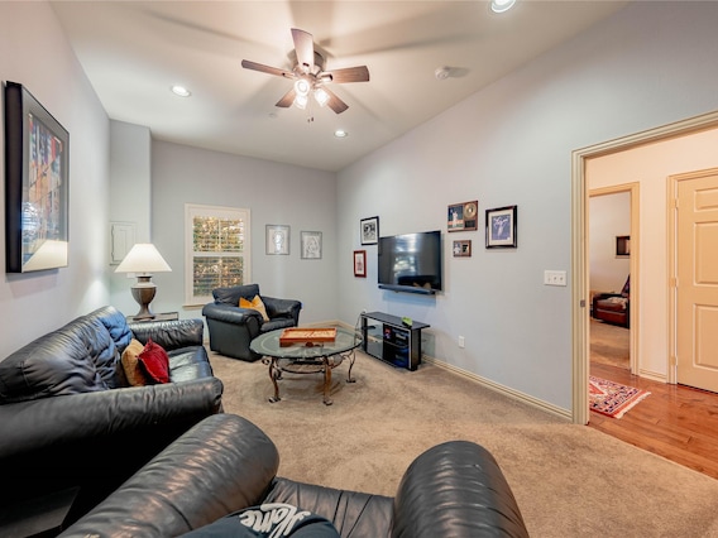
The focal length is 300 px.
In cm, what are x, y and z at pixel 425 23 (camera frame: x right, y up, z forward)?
(47, 176, 213)

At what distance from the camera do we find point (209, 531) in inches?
26.4

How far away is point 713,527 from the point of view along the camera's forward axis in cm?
145

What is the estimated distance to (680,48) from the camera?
1.86 metres

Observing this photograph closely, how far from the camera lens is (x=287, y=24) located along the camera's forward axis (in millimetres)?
2114

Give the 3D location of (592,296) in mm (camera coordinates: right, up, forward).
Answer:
(4903, -574, 6321)

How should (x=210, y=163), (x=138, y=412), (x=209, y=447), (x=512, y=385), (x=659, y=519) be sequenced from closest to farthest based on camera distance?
(x=209, y=447) < (x=138, y=412) < (x=659, y=519) < (x=512, y=385) < (x=210, y=163)

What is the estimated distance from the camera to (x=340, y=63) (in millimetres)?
2564

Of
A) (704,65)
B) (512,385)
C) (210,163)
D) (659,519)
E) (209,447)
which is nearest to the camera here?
(209,447)

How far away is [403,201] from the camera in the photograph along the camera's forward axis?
4035 mm

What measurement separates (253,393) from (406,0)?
333cm

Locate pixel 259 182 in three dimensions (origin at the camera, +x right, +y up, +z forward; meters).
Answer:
(-1.68, 1.46, 4.95)

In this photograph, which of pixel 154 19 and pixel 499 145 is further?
pixel 499 145

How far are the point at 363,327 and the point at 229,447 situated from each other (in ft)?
10.2

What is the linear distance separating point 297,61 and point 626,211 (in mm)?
7277

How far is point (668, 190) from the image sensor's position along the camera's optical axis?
3.07 metres

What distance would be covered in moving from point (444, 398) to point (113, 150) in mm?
4718

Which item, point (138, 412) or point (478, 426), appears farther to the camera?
point (478, 426)

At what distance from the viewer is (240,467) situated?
98 centimetres

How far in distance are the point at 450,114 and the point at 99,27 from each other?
3152 millimetres

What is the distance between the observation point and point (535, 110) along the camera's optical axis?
8.44 ft

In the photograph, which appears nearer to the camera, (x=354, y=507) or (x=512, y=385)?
(x=354, y=507)

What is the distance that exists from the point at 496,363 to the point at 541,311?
0.70 meters
